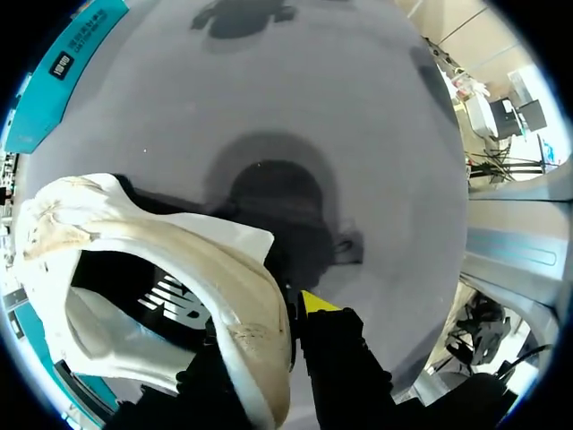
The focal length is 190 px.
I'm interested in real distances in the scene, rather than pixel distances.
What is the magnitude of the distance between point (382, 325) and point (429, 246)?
0.313ft

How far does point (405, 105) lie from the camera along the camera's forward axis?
5.60 inches

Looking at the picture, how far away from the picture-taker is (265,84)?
0.438 feet

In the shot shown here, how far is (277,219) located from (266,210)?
1.1 centimetres

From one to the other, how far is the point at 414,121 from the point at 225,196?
0.660 feet

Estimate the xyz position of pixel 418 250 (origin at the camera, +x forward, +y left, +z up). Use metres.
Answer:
(0.152, -0.133, -0.031)

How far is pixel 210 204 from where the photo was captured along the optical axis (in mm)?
138

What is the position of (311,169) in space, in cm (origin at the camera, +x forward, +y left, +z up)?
(14.1, -2.0, 3.8)

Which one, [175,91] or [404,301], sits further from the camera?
[404,301]

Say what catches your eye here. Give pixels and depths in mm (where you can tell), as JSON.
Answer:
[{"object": "shoe", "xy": [227, 269]}, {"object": "table", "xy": [359, 133], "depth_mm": 142}]

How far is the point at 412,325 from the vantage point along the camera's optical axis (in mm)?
160

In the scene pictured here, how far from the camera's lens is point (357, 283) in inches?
5.90

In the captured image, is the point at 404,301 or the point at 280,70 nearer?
the point at 280,70

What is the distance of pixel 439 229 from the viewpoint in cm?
15.3

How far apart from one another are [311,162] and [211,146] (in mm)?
80

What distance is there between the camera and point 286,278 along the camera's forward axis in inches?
5.73

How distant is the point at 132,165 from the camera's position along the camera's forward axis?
0.425 ft
